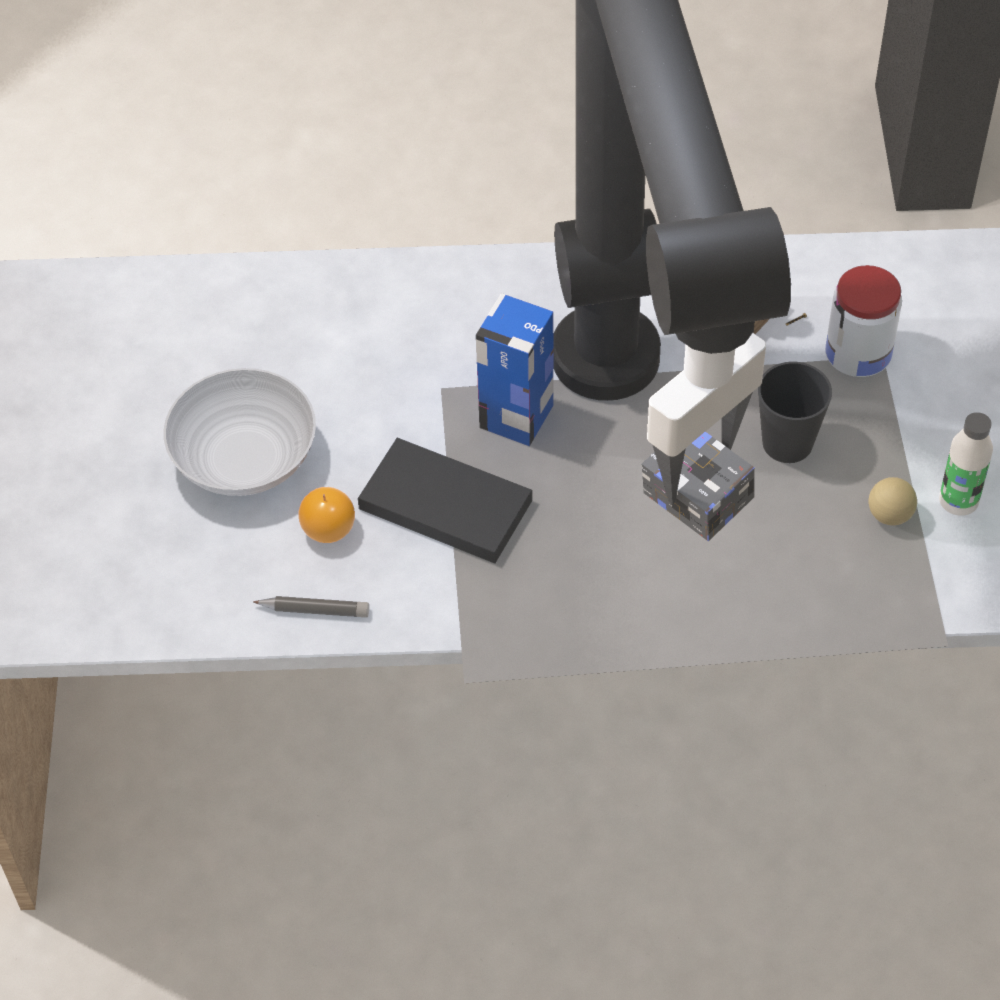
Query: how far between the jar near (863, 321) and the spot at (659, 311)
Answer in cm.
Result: 70 cm
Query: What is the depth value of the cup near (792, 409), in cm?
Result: 278 cm
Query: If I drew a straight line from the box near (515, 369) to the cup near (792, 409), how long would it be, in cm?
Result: 35 cm
